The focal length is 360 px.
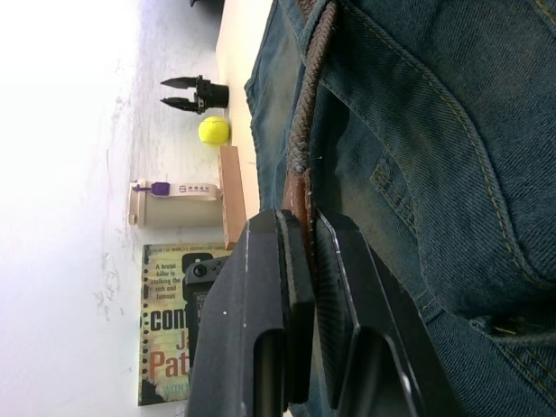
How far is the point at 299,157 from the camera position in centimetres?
9.5

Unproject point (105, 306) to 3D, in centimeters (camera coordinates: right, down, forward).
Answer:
(-30.6, 17.3, 61.9)

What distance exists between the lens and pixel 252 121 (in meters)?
0.548

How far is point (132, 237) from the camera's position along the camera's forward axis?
68.5 centimetres

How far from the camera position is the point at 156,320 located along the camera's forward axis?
23.73 inches

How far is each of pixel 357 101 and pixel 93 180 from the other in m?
0.715

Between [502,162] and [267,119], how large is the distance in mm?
415

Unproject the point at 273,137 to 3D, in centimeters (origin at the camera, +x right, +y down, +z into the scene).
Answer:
(-0.6, -9.2, 45.9)

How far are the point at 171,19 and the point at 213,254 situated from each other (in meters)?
0.694

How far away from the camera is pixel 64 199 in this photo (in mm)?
689

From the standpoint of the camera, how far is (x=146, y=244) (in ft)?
2.236

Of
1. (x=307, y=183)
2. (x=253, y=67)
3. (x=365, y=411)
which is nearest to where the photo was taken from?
(x=365, y=411)

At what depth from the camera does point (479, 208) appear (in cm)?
9.6

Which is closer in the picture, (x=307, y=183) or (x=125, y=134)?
(x=307, y=183)

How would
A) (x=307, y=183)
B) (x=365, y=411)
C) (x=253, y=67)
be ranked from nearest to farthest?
(x=365, y=411), (x=307, y=183), (x=253, y=67)

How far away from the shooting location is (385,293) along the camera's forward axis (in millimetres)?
66

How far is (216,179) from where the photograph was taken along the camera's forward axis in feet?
2.545

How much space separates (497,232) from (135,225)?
2.262 ft

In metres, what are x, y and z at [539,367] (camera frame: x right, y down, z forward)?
(0.081, 0.049, 0.107)

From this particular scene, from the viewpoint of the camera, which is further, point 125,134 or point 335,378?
point 125,134

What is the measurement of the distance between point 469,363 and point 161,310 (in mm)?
564

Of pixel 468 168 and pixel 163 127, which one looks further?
pixel 163 127

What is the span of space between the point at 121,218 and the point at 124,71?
0.390m
